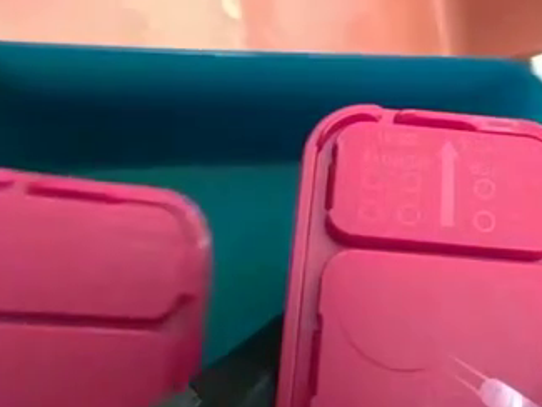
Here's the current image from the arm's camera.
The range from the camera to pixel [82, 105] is 0.150 metres.
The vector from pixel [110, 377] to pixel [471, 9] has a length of 0.194 metres.
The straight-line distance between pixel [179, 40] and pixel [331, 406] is 0.165 metres.
